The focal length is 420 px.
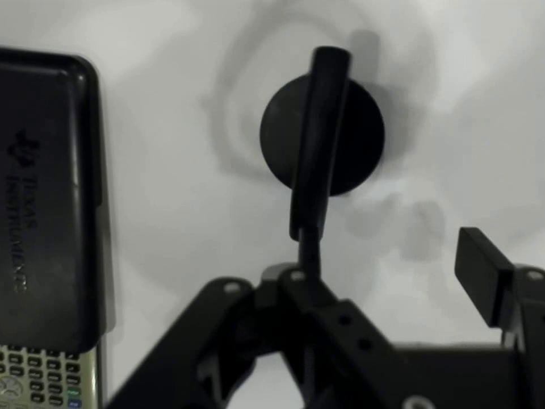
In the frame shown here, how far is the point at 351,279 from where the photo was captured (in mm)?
272

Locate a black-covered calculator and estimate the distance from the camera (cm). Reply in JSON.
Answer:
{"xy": [24, 199], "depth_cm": 27.0}

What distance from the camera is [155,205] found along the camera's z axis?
27.5 cm

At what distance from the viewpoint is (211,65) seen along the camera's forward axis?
0.243 meters

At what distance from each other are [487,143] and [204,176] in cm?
17.1

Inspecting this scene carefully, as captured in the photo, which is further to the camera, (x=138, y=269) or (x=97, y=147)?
(x=138, y=269)

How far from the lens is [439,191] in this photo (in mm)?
246

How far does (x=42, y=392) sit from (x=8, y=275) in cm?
9.3

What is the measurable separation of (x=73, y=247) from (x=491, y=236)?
0.863 feet

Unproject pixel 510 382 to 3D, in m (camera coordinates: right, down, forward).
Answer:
(0.049, 0.037, 0.081)

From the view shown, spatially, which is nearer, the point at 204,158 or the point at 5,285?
the point at 204,158

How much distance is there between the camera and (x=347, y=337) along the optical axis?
8.8cm

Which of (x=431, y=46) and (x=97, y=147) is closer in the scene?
(x=431, y=46)

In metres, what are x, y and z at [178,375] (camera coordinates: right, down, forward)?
(-0.019, 0.035, 0.086)

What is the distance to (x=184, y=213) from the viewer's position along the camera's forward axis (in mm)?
274

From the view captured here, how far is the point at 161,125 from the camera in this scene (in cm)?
25.8

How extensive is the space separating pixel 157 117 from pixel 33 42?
0.260ft

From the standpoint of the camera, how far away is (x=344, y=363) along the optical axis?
8.3 centimetres

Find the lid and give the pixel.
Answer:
(320, 137)
